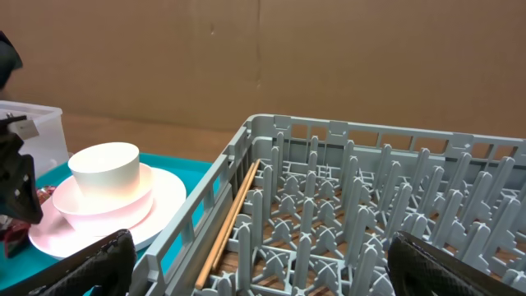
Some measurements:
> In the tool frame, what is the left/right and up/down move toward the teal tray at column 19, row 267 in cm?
left by 26.4, down by 16.8
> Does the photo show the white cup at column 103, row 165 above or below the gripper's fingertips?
Above.
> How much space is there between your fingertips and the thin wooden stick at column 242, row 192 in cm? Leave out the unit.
27.7
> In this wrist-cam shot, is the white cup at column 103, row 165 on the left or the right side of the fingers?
left
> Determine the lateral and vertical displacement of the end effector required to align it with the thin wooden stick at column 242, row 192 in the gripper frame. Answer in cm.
left by 2.7, down by 13.9
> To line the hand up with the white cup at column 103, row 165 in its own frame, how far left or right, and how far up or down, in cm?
left by 18.6, down by 7.8
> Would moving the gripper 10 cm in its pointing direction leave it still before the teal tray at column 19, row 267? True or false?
True.
